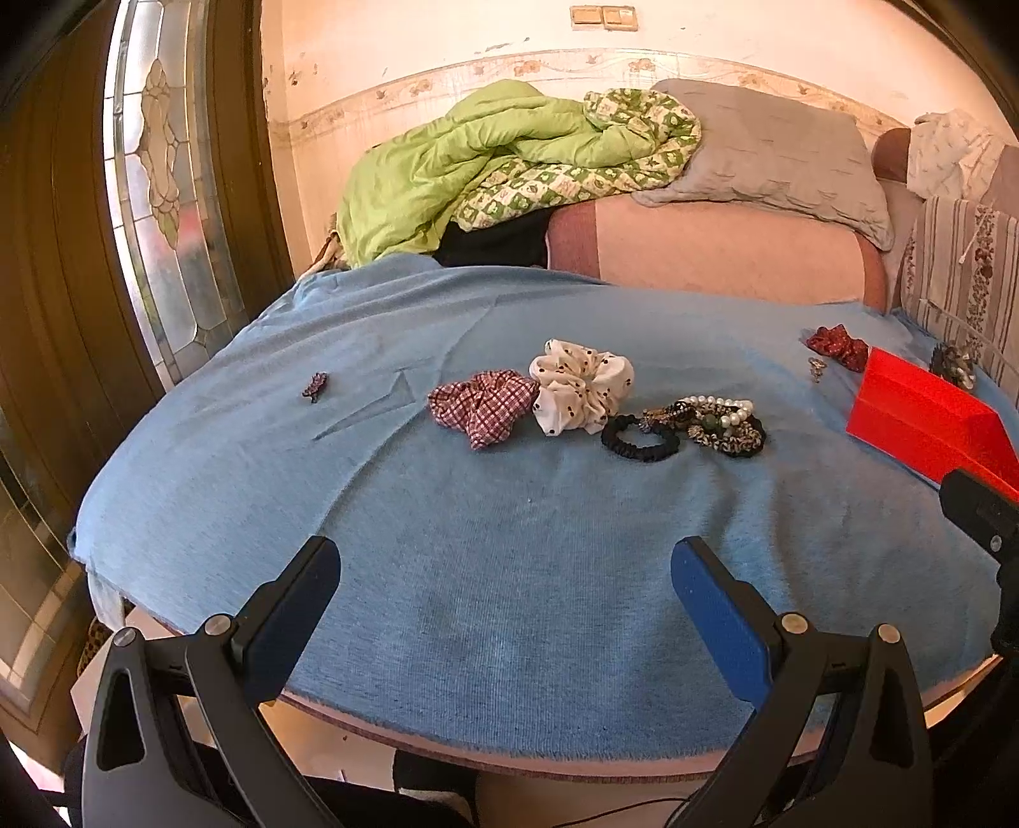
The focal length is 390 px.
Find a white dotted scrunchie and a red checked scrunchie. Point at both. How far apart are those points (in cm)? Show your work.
White dotted scrunchie: at (581, 393), depth ≈ 28.4 cm
Red checked scrunchie: at (483, 403), depth ≈ 28.7 cm
Difference across the image ≈ 7.3 cm
Depth difference = 28.7 − 28.4 = 0.3 cm
Total distance = √(difference across the image² + depth difference²) = √(7.3² + 0.3²) = 7.3 cm
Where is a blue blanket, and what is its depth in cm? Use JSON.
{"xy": [510, 574], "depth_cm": 20.2}
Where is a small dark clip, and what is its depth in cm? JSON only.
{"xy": [314, 386], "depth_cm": 38.2}
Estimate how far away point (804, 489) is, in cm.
21.8
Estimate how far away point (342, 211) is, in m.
0.774
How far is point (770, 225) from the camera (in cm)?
58.9
